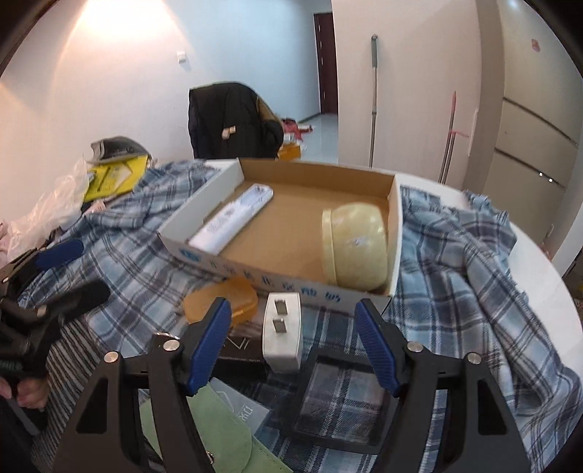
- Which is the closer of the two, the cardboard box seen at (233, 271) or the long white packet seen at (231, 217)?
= cardboard box
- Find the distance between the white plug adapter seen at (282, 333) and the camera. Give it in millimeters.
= 125
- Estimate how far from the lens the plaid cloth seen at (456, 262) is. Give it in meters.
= 0.183
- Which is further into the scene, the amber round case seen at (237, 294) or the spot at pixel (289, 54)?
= spot at pixel (289, 54)
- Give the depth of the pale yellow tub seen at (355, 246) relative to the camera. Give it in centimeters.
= 14.7
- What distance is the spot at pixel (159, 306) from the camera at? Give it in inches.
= 7.7
